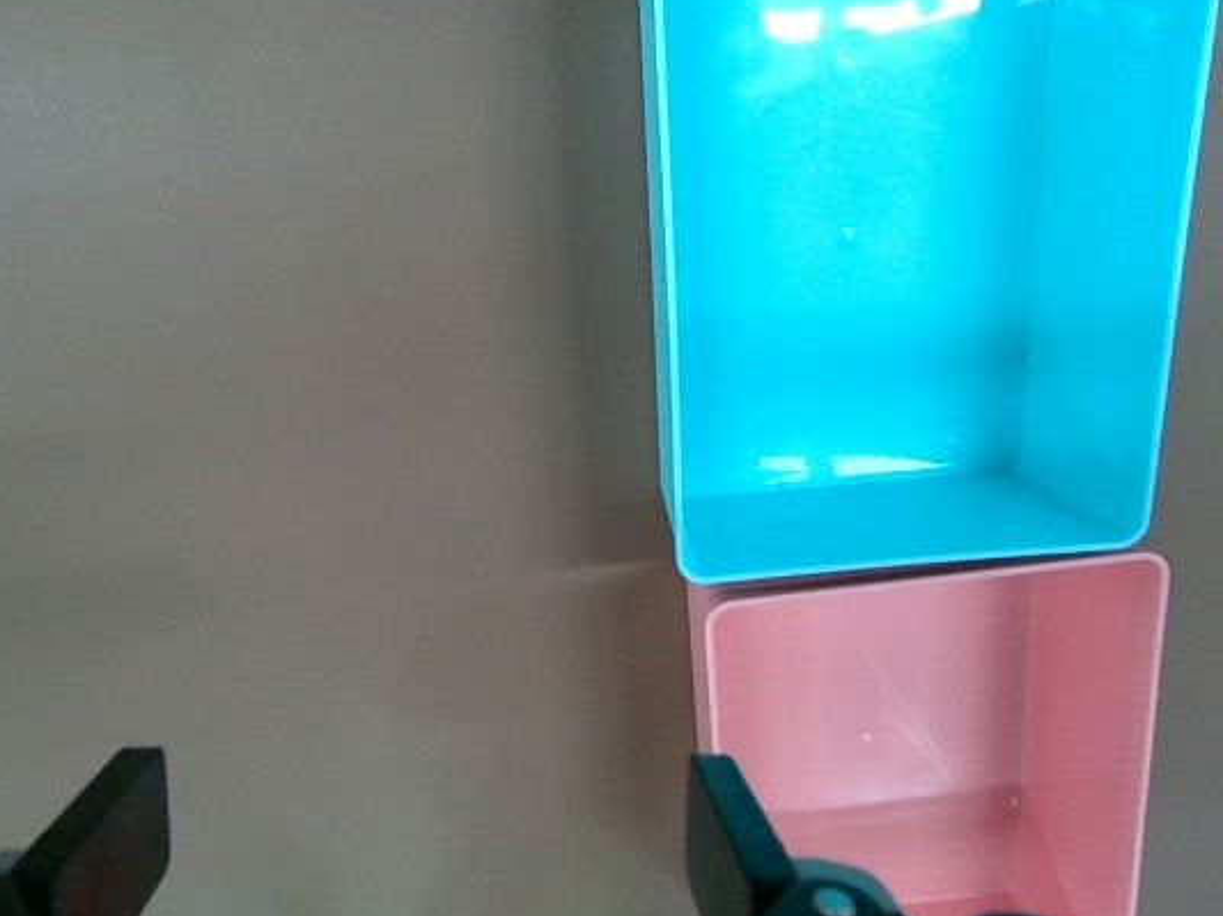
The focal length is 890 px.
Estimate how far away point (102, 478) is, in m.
0.54
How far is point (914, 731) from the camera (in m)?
0.59
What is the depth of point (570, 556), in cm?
55.0
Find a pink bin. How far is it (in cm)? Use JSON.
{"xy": [928, 747], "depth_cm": 58.9}
